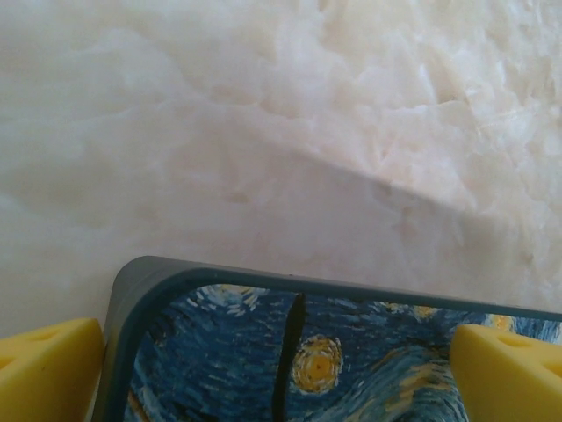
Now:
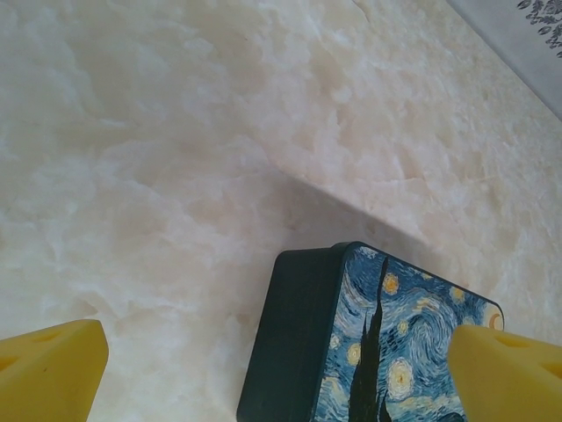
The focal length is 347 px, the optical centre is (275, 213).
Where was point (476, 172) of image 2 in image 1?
[543, 89]
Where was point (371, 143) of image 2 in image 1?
[381, 45]
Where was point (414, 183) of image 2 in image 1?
[451, 109]
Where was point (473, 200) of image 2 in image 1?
[539, 130]
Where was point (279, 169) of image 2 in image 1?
[209, 94]
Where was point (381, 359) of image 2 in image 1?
out of view
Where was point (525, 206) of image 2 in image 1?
out of view
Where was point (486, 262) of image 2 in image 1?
[557, 220]
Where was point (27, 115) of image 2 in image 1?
out of view
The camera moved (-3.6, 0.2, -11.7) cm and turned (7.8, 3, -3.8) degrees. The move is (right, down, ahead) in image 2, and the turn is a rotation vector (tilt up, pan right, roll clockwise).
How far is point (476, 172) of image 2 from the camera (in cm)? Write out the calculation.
In image 1: (543, 89)
Lens distortion: small
With the camera's turn undone = (543, 89) rotated by (-7.8, -3, 3.8) degrees = (512, 160)
Shift in x = 512 - 476 = 36 px
Pixels from centre = 512 - 275 = 237 px
Depth = (focal length · move right - pixels from centre · move ahead) / shift = (347 · (-3.6) - 237 · (-11.7)) / 36 = (-1249.2 - (-2772.9)) / 36 = 1523.7 / 36 = 42.3 cm
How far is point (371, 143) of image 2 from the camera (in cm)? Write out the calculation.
In image 1: (381, 45)
Lens distortion: small
With the camera's turn undone = (381, 45) rotated by (-7.8, -3, 3.8) degrees = (365, 108)
Shift in y = 108 - 143 = -35 px
Pixels from centre = 108 - 213 = -105 px
Depth = (focal length · move down - pixels from centre · move ahead) / shift = (347 · 0.2 - (-105) · (-11.7)) / (-35) = (69.4 - 1228.5) / (-35) = -1159.1 / (-35) = 33.1 cm
